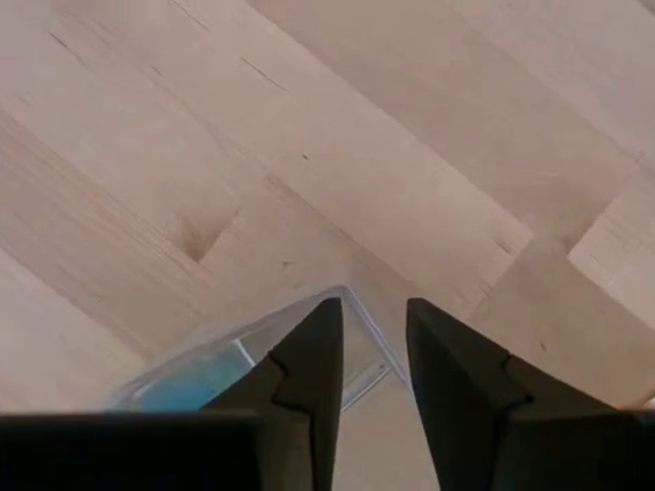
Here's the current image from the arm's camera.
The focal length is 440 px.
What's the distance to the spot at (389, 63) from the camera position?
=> 17.2 cm
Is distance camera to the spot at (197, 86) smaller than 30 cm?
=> yes
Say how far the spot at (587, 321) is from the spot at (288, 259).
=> 12.4 cm
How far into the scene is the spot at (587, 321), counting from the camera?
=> 17.6 cm
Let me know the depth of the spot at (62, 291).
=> 18.6 cm
